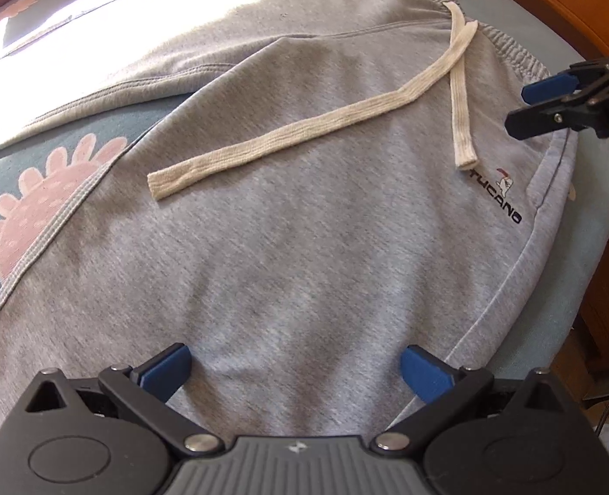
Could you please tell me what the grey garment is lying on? A blue-grey patterned fabric
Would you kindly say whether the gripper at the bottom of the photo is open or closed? Open
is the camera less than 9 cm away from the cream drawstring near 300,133 No
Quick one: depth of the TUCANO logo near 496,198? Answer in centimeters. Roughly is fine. 19 cm
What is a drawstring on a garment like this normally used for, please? Tightening the waist
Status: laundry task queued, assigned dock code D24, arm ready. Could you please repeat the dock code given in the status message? The dock code is D24.
